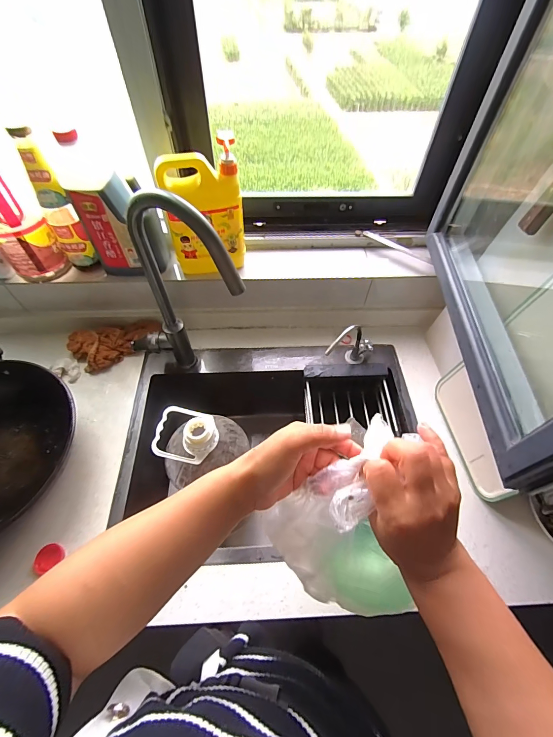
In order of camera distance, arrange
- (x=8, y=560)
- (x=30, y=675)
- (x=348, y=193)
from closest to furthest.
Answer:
(x=30, y=675), (x=8, y=560), (x=348, y=193)

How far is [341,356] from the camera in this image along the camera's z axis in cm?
79.3

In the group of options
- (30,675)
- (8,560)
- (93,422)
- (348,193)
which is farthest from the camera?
(348,193)

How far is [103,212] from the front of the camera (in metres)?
0.604

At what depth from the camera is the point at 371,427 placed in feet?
1.083

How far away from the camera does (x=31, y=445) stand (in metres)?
0.663

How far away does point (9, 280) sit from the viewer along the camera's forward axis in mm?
713

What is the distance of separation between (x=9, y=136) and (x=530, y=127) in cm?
82.1

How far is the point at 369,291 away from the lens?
0.787 m

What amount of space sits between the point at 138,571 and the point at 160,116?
670 mm

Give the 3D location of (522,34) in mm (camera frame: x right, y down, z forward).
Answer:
(337, -458, 455)

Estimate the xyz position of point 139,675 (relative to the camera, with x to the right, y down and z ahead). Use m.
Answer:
(-0.127, 0.285, 0.308)

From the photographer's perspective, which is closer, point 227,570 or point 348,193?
point 227,570

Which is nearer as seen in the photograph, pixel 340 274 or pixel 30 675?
pixel 30 675

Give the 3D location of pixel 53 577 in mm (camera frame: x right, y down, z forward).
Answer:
(-176, 165, 262)

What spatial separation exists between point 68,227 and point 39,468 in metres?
0.472

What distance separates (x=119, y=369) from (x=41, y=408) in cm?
16.6

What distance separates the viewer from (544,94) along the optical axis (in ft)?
1.574

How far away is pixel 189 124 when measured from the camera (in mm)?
619

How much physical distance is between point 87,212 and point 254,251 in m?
0.337

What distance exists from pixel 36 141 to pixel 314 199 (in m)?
0.540

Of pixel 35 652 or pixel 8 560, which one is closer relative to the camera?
pixel 35 652

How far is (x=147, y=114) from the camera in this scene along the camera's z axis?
0.556 metres
